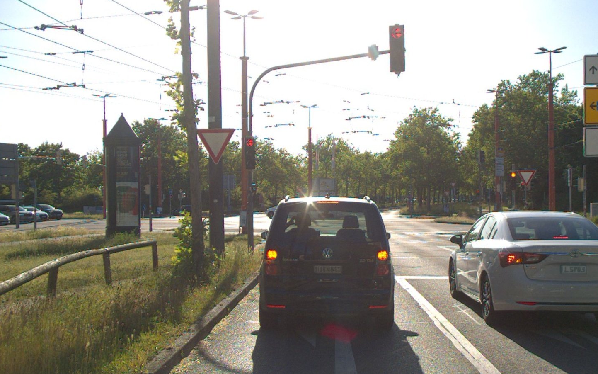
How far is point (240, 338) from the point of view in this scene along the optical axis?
7.82 metres

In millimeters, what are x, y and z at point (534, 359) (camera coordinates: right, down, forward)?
(2395, 1673, 6658)

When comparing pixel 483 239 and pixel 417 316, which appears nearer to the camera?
pixel 417 316

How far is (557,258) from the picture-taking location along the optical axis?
8.01m

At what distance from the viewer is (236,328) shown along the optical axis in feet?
27.7

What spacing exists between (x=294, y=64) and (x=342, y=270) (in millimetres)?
10679

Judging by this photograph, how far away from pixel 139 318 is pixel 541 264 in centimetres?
486

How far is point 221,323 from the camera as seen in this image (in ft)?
28.4

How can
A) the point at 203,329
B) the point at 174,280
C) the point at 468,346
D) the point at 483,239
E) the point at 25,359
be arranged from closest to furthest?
1. the point at 25,359
2. the point at 468,346
3. the point at 203,329
4. the point at 483,239
5. the point at 174,280

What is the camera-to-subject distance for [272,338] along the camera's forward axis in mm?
7839

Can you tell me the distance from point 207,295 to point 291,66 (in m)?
9.04

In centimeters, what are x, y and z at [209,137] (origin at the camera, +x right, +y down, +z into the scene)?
(-192, -100, 1458)

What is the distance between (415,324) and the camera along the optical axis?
8769 millimetres

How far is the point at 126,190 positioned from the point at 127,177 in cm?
56

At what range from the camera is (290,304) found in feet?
26.1

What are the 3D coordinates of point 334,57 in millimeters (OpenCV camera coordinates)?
(927, -3232, 17591)

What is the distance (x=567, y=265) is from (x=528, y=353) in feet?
5.06

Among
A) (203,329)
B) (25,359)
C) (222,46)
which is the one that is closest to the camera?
(25,359)

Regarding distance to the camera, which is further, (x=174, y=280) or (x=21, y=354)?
(x=174, y=280)

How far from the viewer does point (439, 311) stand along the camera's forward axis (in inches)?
389

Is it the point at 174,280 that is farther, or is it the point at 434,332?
the point at 174,280

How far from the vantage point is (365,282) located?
7912 mm

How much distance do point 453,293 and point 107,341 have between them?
704cm
